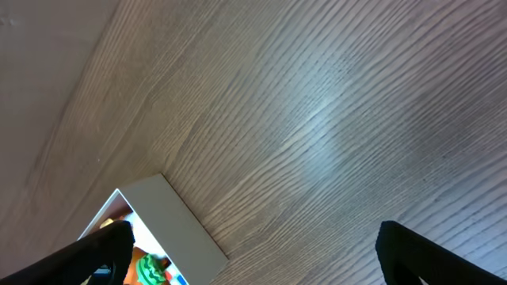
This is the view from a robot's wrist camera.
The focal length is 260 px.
The side of the gripper that the container near (178,226) is on is the left.
The camera sees the container near (178,226) at a depth of forty centimetres.
